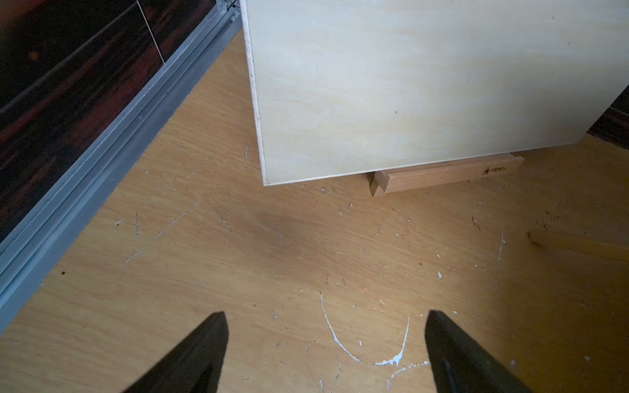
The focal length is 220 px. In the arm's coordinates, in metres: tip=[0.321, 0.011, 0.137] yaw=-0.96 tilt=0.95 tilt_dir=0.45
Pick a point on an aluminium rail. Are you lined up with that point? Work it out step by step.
Aluminium rail: pixel (102, 153)
Where the gripper would land if lowered vertically: (290, 319)
Offset right in the image ≈ -0.243 m
Offset up in the image ≈ 0.173 m
Image right, in the arm's axes = (cos(yaw), sin(yaw)) = (cos(-0.96), sin(-0.96)) = (0.574, -0.819)
Image up, in the arm's axes = (-sin(yaw), cos(yaw)) = (0.819, 0.574)
Move = offset right * image right + offset up * image up = -0.243 * (0.574, -0.819) + 0.173 * (0.819, 0.574) = (0.002, 0.298) m
New position = tip + move = (0.321, 0.011) + (0.002, 0.298) = (0.323, 0.309) m
Length of the move = sqrt(0.002^2 + 0.298^2) = 0.298 m
Lined up (within 0.02 m)? 0.298 >= 0.02, so no
